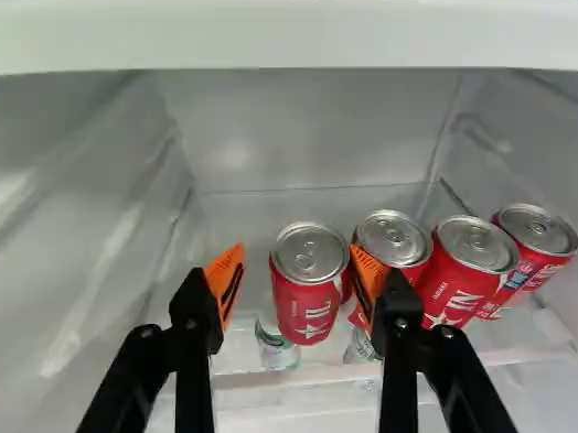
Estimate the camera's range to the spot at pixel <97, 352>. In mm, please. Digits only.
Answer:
192
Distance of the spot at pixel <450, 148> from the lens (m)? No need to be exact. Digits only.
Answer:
0.36
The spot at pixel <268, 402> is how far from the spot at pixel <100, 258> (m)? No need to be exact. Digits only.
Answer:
0.29
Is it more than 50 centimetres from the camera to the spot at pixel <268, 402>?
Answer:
No
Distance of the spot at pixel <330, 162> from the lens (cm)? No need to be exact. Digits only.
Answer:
38
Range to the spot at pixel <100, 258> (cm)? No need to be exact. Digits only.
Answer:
20
